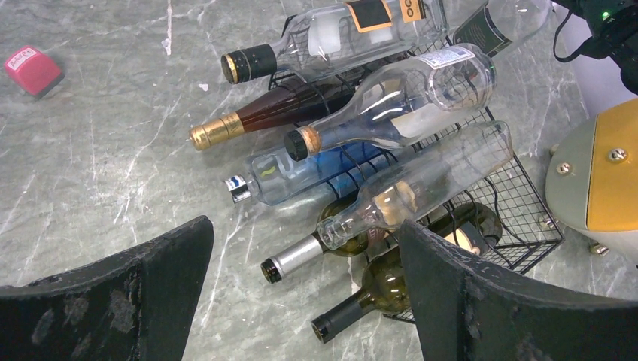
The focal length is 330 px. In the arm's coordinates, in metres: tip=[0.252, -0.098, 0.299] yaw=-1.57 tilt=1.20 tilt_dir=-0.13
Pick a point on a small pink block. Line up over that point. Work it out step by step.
Small pink block: at (31, 69)
Spot straight below the gripper: (240, 256)
Error right in the picture ≈ -0.247 m
Error up in the picture ≈ 0.191 m
Picture right, in the arm's axes = (cos(yaw), sin(yaw)) = (cos(-1.57), sin(-1.57)) = (0.001, -1.000)
Picture up, in the arm's axes = (-sin(yaw), cos(yaw)) = (1.000, 0.001)
Move = error right · picture right + error up · picture up = -0.247 · (0.001, -1.000) + 0.191 · (1.000, 0.001) = (0.191, 0.247) m
Goal = tip + move = (0.252, -0.098) + (0.191, 0.247) = (0.443, 0.149) m
Distance to move = √(0.191² + 0.247²) = 0.312 m
Lined up before the move (within 0.02 m)? 0.312 ≥ 0.02, so no
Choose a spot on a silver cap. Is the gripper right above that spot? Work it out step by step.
Silver cap: at (302, 255)
Spot straight below the gripper: (240, 256)
Error right in the picture ≈ 0.064 m
Error up in the picture ≈ 0.000 m
Picture right, in the arm's axes = (cos(yaw), sin(yaw)) = (cos(-1.57), sin(-1.57)) = (0.001, -1.000)
Picture up, in the arm's axes = (-sin(yaw), cos(yaw)) = (1.000, 0.001)
Move = error right · picture right + error up · picture up = 0.064 · (0.001, -1.000) + 0.000 · (1.000, 0.001) = (0.000, -0.064) m
Goal = tip + move = (0.252, -0.098) + (0.000, -0.064) = (0.252, -0.162) m
Distance to move = √(0.000² + (-0.064)²) = 0.064 m
Lined up (within 0.02 m)? 0.064 ≥ 0.02, so no
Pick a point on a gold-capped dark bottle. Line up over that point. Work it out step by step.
Gold-capped dark bottle: at (256, 120)
Spot straight below the gripper: (240, 256)
Error right in the picture ≈ 0.002 m
Error up in the picture ≈ 0.165 m
Picture right, in the arm's axes = (cos(yaw), sin(yaw)) = (cos(-1.57), sin(-1.57)) = (0.001, -1.000)
Picture up, in the arm's axes = (-sin(yaw), cos(yaw)) = (1.000, 0.001)
Move = error right · picture right + error up · picture up = 0.002 · (0.001, -1.000) + 0.165 · (1.000, 0.001) = (0.165, -0.002) m
Goal = tip + move = (0.252, -0.098) + (0.165, -0.002) = (0.417, -0.100) m
Distance to move = √(0.165² + (-0.002)²) = 0.165 m
Lined up before the move (within 0.02 m)? 0.165 ≥ 0.02, so no
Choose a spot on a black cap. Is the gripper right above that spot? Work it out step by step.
Black cap: at (340, 318)
Spot straight below the gripper: (240, 256)
Error right in the picture ≈ 0.114 m
Error up in the picture ≈ -0.069 m
Picture right, in the arm's axes = (cos(yaw), sin(yaw)) = (cos(-1.57), sin(-1.57)) = (0.001, -1.000)
Picture up, in the arm's axes = (-sin(yaw), cos(yaw)) = (1.000, 0.001)
Move = error right · picture right + error up · picture up = 0.114 · (0.001, -1.000) + (-0.069) · (1.000, 0.001) = (-0.069, -0.114) m
Goal = tip + move = (0.252, -0.098) + (-0.069, -0.114) = (0.183, -0.212) m
Distance to move = √((-0.069)² + (-0.114)²) = 0.133 m
Lined up (within 0.02 m)? 0.133 ≥ 0.02, so no
